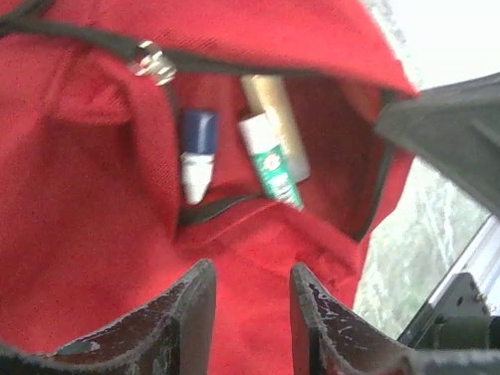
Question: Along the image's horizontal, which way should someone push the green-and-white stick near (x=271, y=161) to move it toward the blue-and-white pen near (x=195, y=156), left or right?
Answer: left

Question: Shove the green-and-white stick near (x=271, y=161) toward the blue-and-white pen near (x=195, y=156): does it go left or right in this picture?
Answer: left

